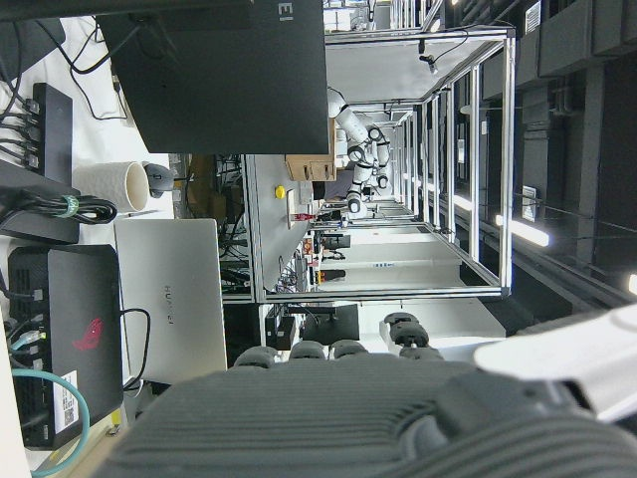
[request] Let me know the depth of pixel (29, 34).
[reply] 25.0 in
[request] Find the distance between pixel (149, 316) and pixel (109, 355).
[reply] 4.5 in
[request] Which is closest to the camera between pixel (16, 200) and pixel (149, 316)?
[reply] pixel (16, 200)
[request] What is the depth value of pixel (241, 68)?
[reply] 26.8 in
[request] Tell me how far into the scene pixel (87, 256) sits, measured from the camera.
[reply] 28.0 in
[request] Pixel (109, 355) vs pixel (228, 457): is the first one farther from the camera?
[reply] yes
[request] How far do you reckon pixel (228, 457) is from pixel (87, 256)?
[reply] 28.3 in
